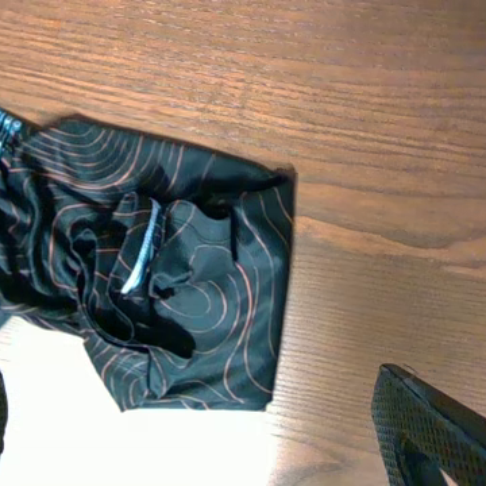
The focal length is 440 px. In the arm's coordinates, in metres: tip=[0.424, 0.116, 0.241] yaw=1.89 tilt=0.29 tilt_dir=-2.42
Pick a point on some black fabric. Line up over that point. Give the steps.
Black fabric: at (35, 209)
Spot straight below the gripper: (224, 240)
Offset right in the picture ≈ -0.143 m
Offset up in the picture ≈ 0.019 m
Picture right, in the arm's axes = (cos(yaw), sin(yaw)) = (cos(1.89), sin(1.89)) = (-0.314, 0.949)
Picture up, in the arm's axes = (-sin(yaw), cos(yaw)) = (-0.949, -0.314)
Move = offset right × picture right + offset up × picture up = -0.143 × (-0.314, 0.949) + 0.019 × (-0.949, -0.314) = (0.027, -0.142) m
Target = tip + move = (0.424, 0.116) + (0.027, -0.142) = (0.451, -0.026) m
Length of the move = √(0.027² + (-0.142)²) = 0.145 m
Lined up before moving (within 0.02 m)? 0.145 ≥ 0.02, so no
